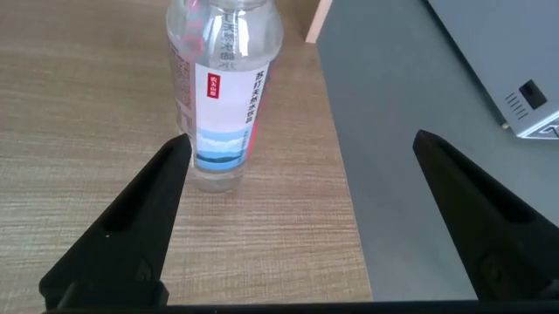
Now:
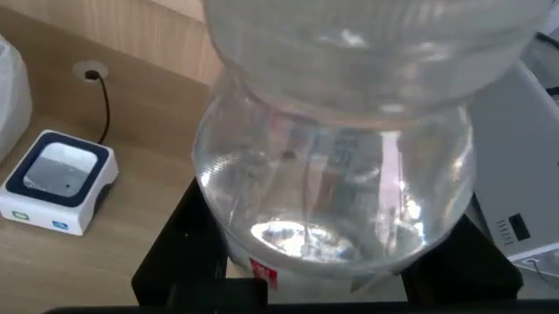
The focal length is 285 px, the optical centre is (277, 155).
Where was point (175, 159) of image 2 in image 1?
out of view
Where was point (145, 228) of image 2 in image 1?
out of view
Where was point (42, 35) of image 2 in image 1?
out of view
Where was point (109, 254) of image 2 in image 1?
out of view
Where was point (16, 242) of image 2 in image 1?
out of view
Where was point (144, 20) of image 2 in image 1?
out of view
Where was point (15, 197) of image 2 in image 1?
out of view
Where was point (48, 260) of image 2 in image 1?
out of view
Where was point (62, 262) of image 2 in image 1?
out of view
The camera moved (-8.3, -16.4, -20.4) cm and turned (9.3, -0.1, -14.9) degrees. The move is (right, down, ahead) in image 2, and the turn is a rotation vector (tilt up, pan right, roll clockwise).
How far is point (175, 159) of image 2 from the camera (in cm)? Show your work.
Match in image 1: out of view, so can't triangulate
Depth ~ 49.0 cm
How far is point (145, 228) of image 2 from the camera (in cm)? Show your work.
Match in image 1: out of view, so can't triangulate
Depth ~ 41.0 cm
